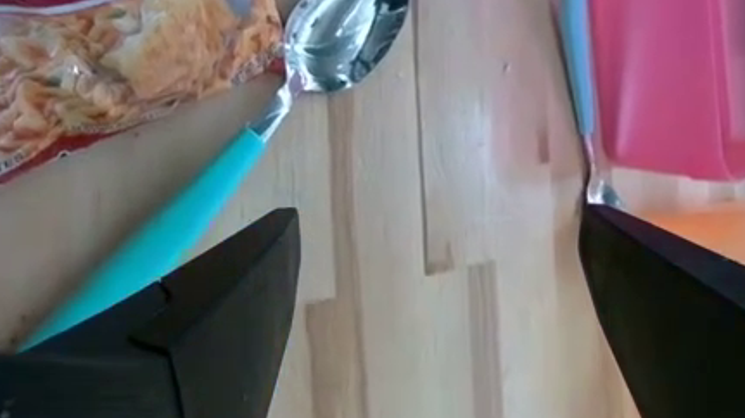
Q: Panning a tight window horizontally from the metal spoon @ 346,18 toward the ramen packet @ 63,4: is that a pan to the left or right?
A: left
Q: Once the photo is flipped left to right, which side of the frame holds the ramen packet @ 63,4, left or right?
A: right
Q: If this were one lens of a stereo pair, which would show the larger disparity between left and right images: the ramen packet @ 63,4 or the metal spoon @ 346,18?
A: the ramen packet
Q: Suppose a laser rangefinder on the camera measures both. Which reflection returns sooner, the metal spoon @ 346,18 or the ramen packet @ 63,4?
A: the ramen packet
